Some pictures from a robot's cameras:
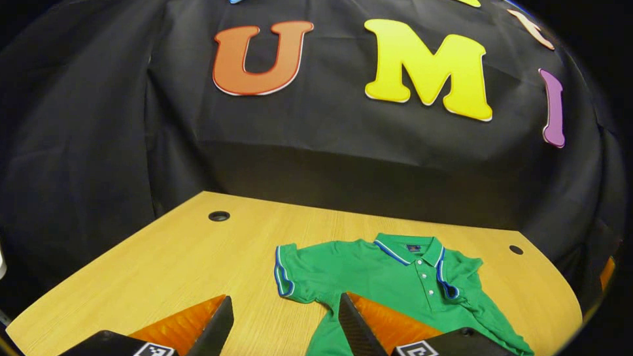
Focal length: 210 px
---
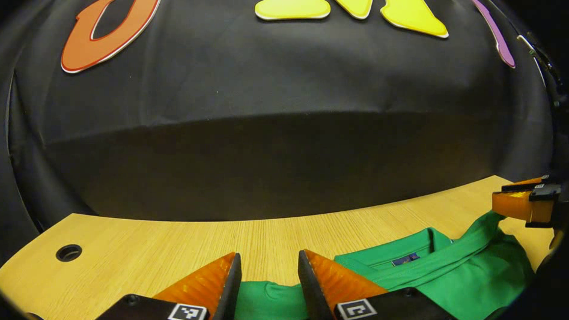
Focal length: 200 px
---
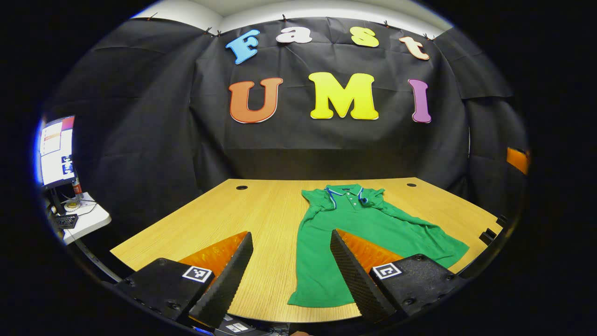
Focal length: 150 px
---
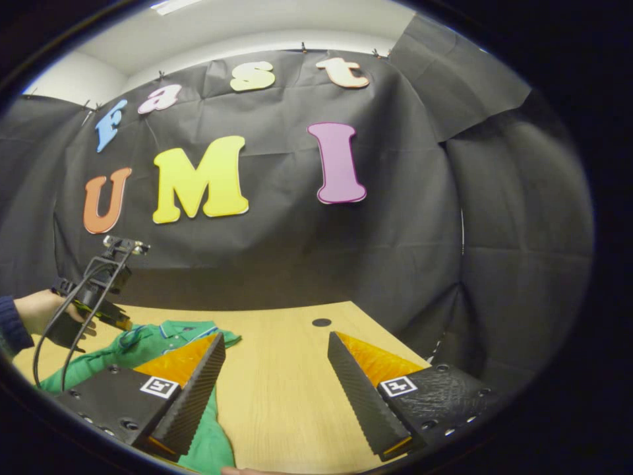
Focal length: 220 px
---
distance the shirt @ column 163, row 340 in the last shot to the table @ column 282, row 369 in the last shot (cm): 31
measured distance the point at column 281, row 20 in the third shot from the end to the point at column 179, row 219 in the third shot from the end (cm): 37
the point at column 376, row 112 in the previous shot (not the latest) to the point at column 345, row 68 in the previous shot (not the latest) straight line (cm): 33
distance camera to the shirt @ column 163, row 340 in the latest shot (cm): 35
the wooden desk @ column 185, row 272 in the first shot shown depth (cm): 25
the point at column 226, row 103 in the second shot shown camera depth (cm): 20
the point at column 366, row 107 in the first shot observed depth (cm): 47
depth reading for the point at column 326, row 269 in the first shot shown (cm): 31
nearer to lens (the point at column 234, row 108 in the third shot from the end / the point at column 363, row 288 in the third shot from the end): point at column 363, row 288 in the third shot from the end
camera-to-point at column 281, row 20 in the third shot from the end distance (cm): 19
